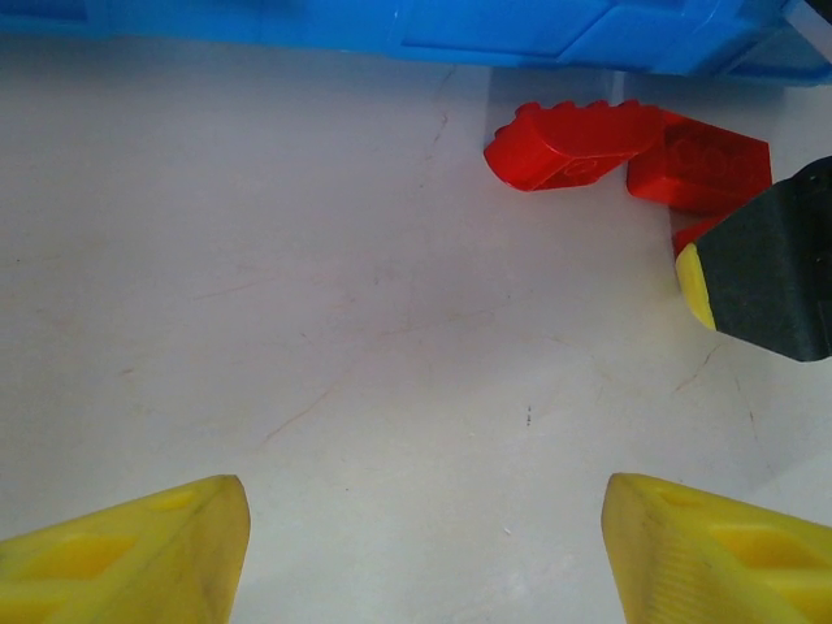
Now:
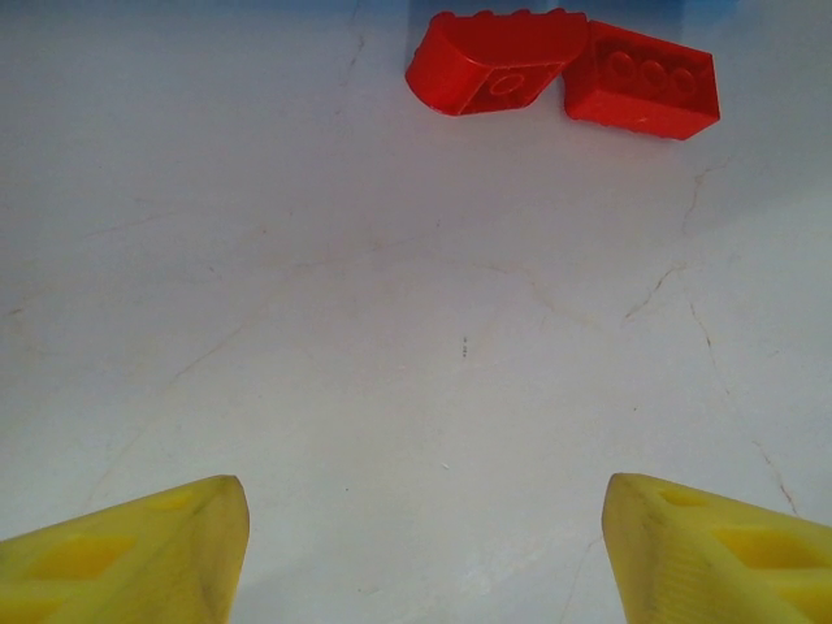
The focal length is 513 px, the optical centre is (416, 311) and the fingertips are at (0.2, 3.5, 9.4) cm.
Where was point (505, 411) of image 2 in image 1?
[562, 478]
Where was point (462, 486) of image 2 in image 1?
[521, 550]
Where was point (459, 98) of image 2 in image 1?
[534, 176]
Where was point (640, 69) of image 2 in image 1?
[702, 156]
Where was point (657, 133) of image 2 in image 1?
[715, 215]
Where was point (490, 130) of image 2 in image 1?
[558, 205]
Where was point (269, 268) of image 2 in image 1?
[355, 335]
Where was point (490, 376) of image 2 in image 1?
[551, 444]
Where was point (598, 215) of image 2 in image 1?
[655, 290]
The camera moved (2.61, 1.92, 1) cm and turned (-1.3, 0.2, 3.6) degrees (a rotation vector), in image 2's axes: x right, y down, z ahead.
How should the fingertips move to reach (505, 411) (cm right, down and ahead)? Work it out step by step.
In image 1: (562, 478)
Lens distortion: small
Without the rotation = (562, 478) rotated by (1.3, -0.2, -3.6) degrees = (569, 456)
Parallax in x = 569 - 505 = 64 px
Pixels from centre = 569 - 416 = 153 px
Depth = (focal length * move right - pixels from centre * move ahead) / parallax = (513 * 2.61 - 153 * 1) / 64 = (1338.93 - 153) / 64 = 1185.93 / 64 = 18.5 cm
Right of the camera = (x - centre x) * depth / focal length = (505 - 416) * 18.5 / 513 = 3.2 cm
Down from the camera = (y - centre y) * depth / focal length = (411 - 311) * 18.5 / 513 = 3.6 cm
From the fingertips = (right, down, depth) - fingertips = (3.2, 3.6, 18.5) - (0.2, 3.5, 9.4) = (3.0, 0.1, 9.1) cm
Would the fingertips close on that exact spot? no
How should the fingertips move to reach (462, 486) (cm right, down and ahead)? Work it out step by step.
In image 1: (521, 550)
Lens distortion: small
Without the rotation = (521, 550) rotated by (1.3, -0.2, -3.6) degrees = (532, 529)
Parallax in x = 532 - 462 = 70 px
Pixels from centre = 532 - 416 = 116 px
Depth = (focal length * move right - pixels from centre * move ahead) / parallax = (513 * 2.61 - 116 * 1) / 70 = (1338.93 - 116) / 70 = 1222.93 / 70 = 17.5 cm
Right of the camera = (x - centre x) * depth / focal length = (462 - 416) * 17.5 / 513 = 1.6 cm
Down from the camera = (y - centre y) * depth / focal length = (486 - 311) * 17.5 / 513 = 6.0 cm
From the fingertips = (right, down, depth) - fingertips = (1.6, 6.0, 17.5) - (0.2, 3.5, 9.4) = (1.4, 2.5, 8.1) cm
Would the fingertips close on that exact spot? no
